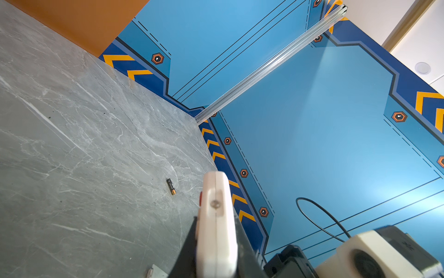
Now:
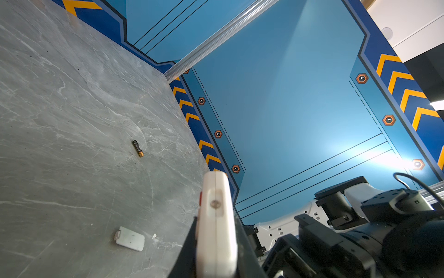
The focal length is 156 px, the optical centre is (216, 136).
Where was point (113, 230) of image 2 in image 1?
[146, 267]
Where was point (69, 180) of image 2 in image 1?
[118, 214]
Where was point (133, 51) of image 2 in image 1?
[171, 101]
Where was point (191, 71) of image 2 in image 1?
[218, 115]
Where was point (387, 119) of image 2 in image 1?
[443, 161]
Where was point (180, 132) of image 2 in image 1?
[207, 171]
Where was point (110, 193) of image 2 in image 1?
[147, 229]
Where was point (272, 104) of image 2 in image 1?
[299, 143]
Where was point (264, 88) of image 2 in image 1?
[289, 128]
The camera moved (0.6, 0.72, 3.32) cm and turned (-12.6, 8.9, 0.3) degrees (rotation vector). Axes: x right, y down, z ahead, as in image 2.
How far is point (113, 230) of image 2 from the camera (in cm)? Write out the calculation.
In image 1: (146, 267)
Lens distortion: small, but non-square pixels can throw off triangulation
Depth ≈ 26.4 cm
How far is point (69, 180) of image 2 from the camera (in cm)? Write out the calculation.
In image 1: (118, 214)
Lens distortion: small, but non-square pixels can throw off triangulation
Depth ≈ 24.1 cm
